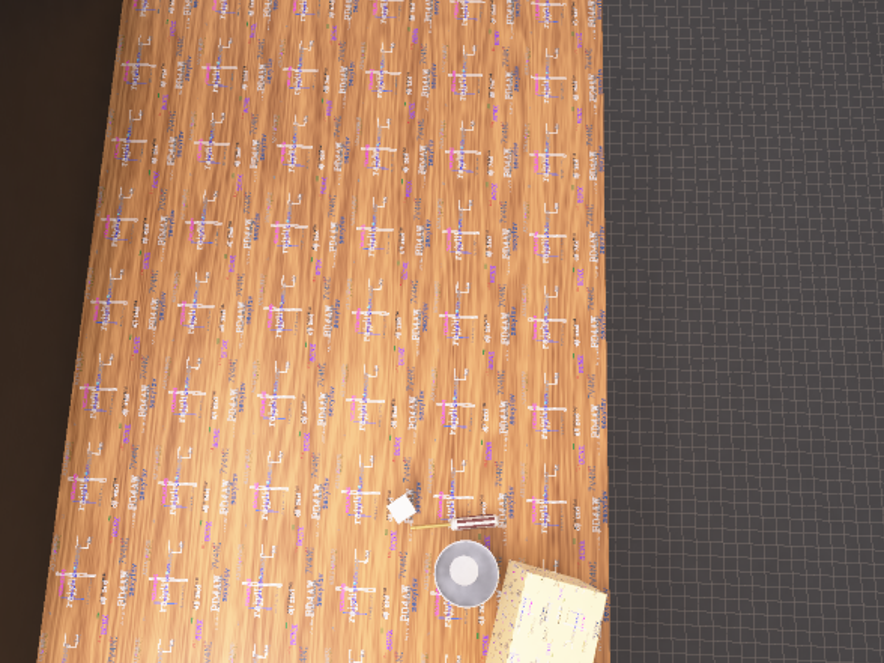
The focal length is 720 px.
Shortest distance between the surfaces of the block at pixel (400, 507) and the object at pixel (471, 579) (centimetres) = 7.0
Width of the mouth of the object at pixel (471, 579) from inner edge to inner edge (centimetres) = 9.6
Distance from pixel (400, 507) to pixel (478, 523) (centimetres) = 12.9
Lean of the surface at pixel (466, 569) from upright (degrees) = 90
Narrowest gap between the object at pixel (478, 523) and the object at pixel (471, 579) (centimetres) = 2.4
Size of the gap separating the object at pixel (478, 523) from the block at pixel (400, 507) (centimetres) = 1.5
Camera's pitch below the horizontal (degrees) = 78
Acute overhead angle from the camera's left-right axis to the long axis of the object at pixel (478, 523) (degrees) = 6
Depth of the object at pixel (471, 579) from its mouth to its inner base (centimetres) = 4.2
